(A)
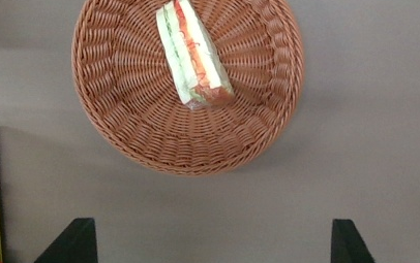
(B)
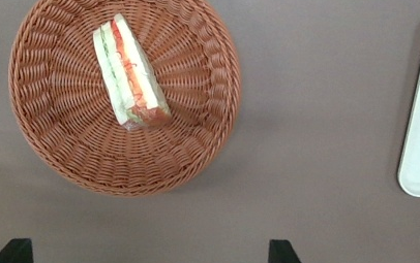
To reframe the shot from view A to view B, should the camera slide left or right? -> right
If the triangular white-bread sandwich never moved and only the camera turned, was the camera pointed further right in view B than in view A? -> yes
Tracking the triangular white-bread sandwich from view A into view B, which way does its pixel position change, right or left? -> left
